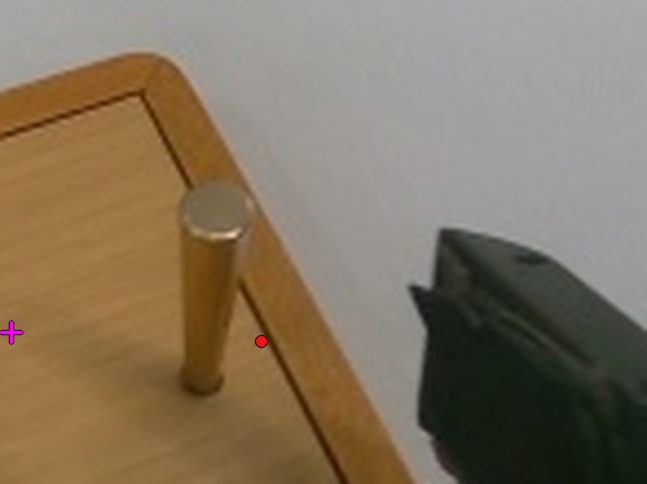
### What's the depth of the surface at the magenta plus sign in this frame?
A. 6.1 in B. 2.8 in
A. 6.1 in

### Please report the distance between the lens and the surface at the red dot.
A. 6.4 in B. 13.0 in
A. 6.4 in

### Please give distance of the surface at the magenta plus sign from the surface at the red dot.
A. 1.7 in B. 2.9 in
A. 1.7 in

